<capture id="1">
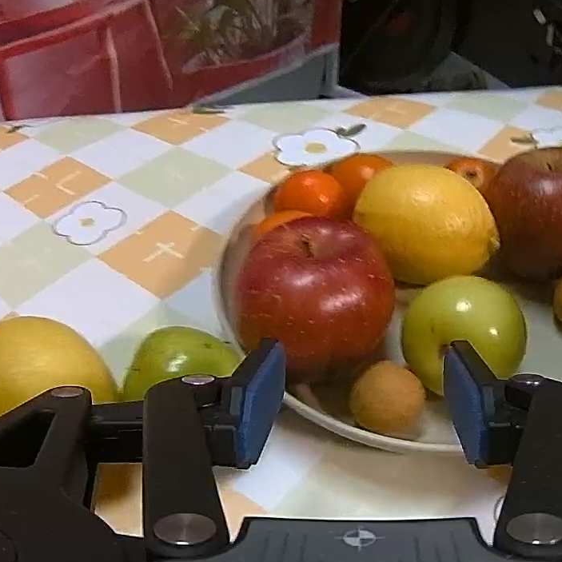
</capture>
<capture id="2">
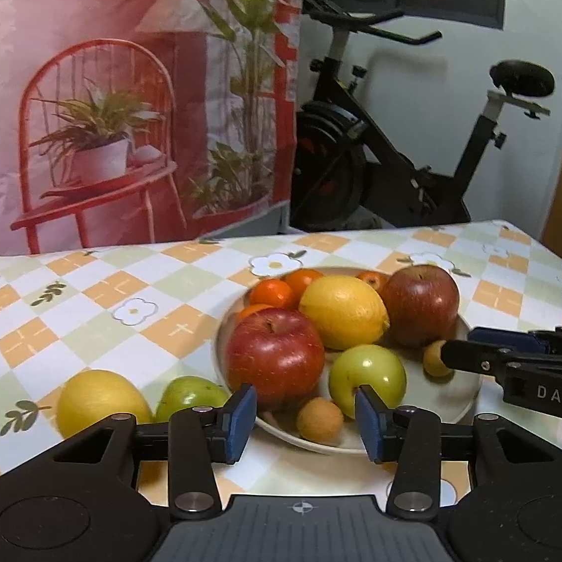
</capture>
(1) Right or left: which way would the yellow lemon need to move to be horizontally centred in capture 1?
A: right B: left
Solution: A
